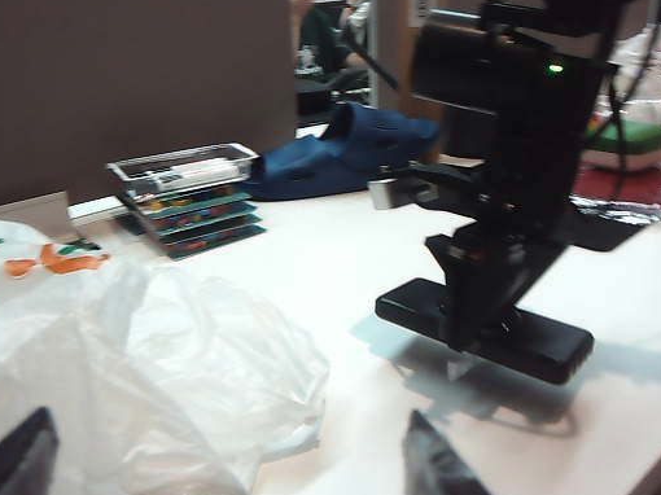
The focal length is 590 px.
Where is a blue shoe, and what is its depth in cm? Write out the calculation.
Position in the image: (364, 140)
Opposite edges: (258, 199), (405, 116)
Size in the image = sqrt((405 - 258)**2 + (199 - 116)**2) = 169 px
Actual size ~ 25.1 cm
Depth = focal length * actual size / size in the image = 590 * 25.1 / 169 = 87.6 cm
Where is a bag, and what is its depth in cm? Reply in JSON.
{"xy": [174, 380], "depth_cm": 38.0}
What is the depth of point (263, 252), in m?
0.669
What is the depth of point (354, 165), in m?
0.843
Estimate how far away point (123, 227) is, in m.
0.775
